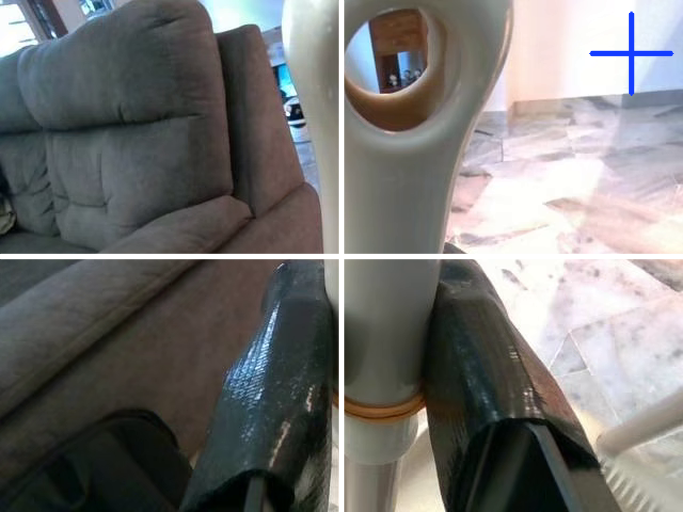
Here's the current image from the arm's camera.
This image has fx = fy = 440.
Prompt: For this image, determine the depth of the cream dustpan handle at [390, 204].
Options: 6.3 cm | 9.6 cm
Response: 6.3 cm

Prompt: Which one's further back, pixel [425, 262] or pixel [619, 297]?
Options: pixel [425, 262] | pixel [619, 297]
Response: pixel [619, 297]

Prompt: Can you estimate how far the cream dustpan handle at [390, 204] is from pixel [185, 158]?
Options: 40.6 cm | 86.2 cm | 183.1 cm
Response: 86.2 cm

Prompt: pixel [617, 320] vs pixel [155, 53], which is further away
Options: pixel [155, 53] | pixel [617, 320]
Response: pixel [617, 320]

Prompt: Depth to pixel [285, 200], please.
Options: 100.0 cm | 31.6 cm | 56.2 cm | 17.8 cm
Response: 100.0 cm

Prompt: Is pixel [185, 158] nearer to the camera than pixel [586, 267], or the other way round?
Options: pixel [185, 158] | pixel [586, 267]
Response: pixel [185, 158]

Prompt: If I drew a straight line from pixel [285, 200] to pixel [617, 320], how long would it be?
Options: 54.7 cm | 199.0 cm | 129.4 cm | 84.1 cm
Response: 84.1 cm

